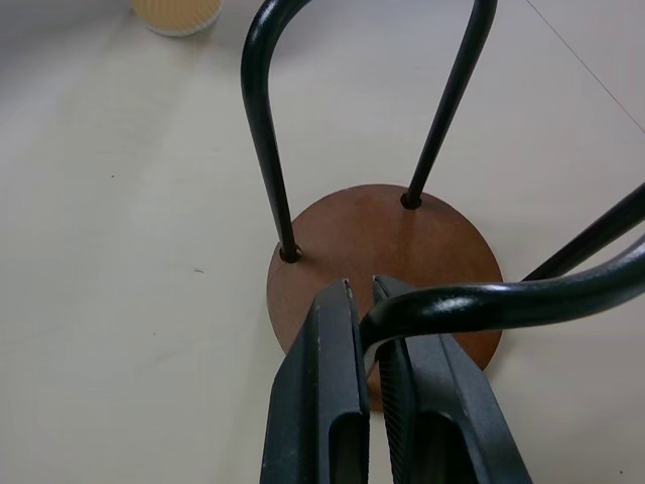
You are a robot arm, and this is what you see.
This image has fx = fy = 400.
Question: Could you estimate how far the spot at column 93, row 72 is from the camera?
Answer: I'd say 23.2 centimeters.

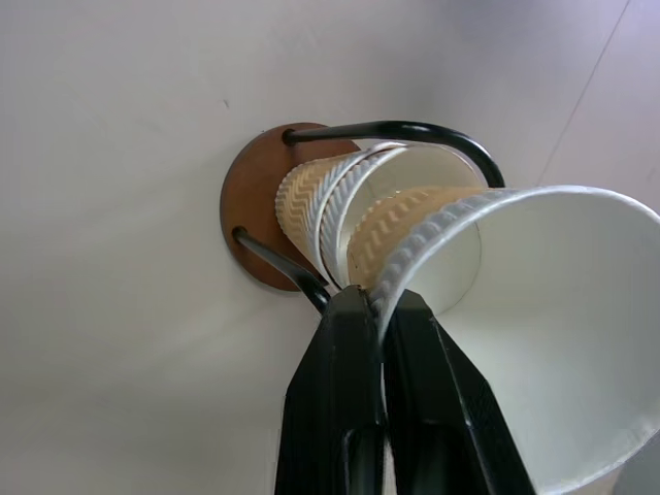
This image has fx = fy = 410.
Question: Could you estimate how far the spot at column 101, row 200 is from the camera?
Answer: I'd say 21.5 centimeters.

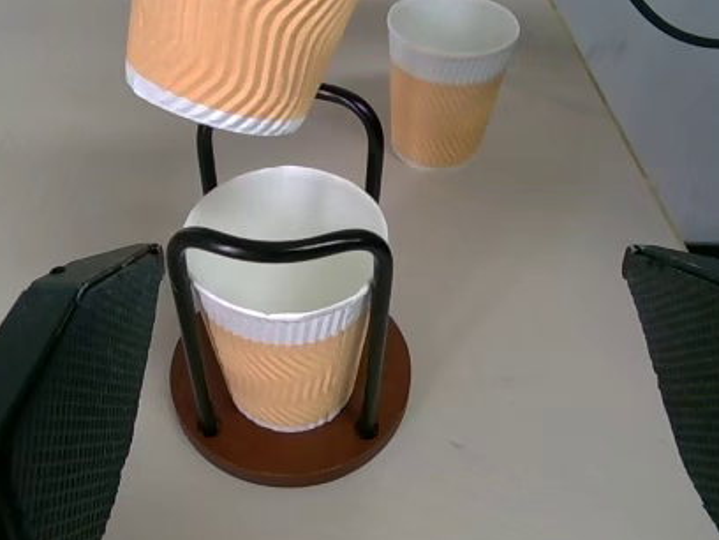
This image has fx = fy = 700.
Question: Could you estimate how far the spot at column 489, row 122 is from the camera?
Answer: I'd say 43.9 centimeters.

